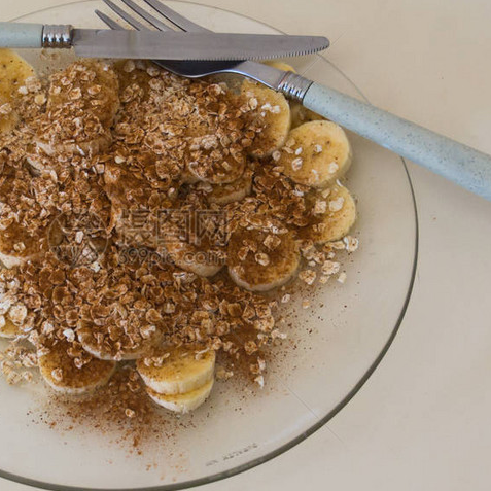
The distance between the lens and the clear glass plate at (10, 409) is 486 mm.
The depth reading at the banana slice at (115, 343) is 482 mm.
